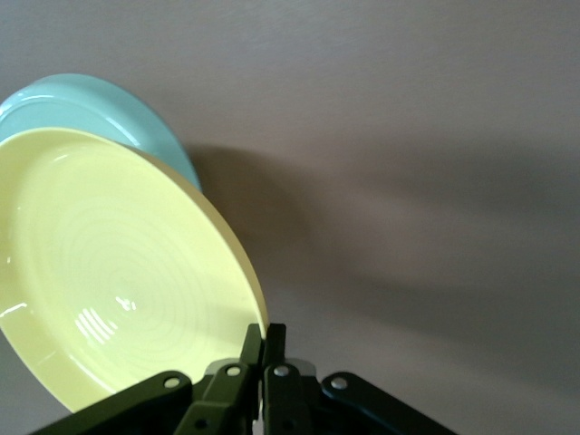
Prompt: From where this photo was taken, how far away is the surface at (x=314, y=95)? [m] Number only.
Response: 0.201

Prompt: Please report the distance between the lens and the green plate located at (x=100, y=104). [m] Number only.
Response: 0.222

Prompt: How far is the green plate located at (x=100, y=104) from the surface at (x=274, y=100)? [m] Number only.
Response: 0.113

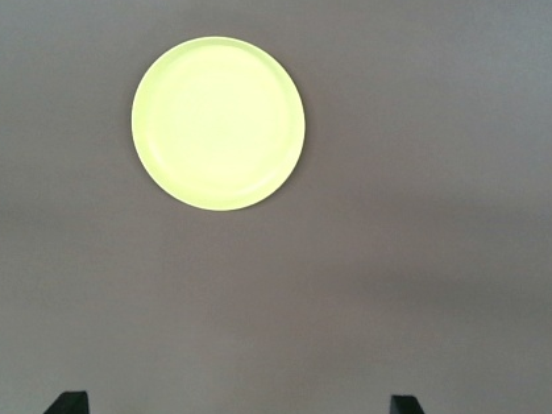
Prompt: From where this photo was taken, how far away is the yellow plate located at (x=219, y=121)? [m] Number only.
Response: 0.564

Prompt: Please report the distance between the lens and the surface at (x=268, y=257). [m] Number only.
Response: 0.613

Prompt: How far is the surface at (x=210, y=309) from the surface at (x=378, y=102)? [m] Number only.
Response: 0.318

